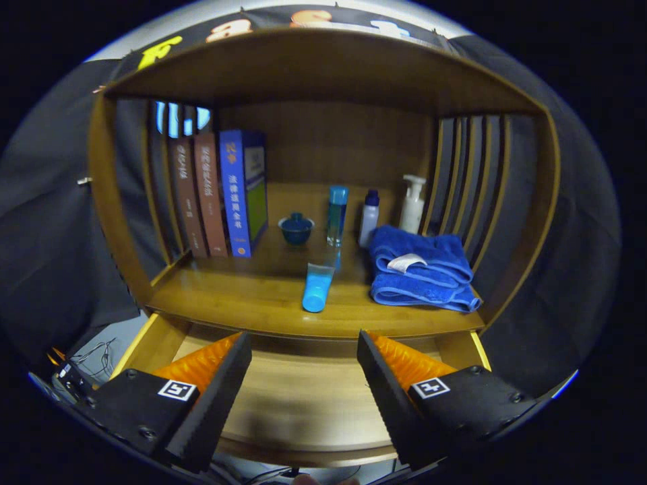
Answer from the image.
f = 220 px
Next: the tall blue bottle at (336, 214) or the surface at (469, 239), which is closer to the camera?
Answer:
The surface at (469, 239).
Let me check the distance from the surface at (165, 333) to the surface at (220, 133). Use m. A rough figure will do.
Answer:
It comes to 0.41 m.
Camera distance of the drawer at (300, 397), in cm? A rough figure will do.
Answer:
I'd say 26 cm.
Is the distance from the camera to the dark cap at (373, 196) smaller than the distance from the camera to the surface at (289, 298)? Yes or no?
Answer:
no
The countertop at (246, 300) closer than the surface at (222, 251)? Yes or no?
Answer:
yes
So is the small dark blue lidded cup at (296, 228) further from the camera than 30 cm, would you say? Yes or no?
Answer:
yes
